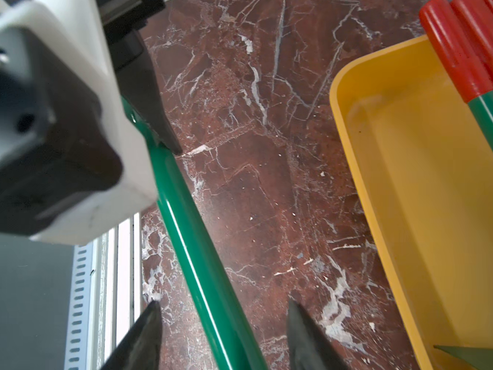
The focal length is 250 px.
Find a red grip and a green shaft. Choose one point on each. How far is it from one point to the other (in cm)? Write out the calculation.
Red grip: at (448, 39), depth ≈ 25.8 cm
Green shaft: at (243, 367), depth ≈ 11.4 cm
Gap in the image plane ≈ 31.1 cm
Depth gap = 25.8 - 11.4 = 14.4 cm
Total distance = √(gap in the image plane² + depth gap²) = √(31.1² + 14.4²) = 34.3 cm
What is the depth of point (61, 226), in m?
0.07
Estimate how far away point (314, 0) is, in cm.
44.7
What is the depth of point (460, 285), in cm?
25.7
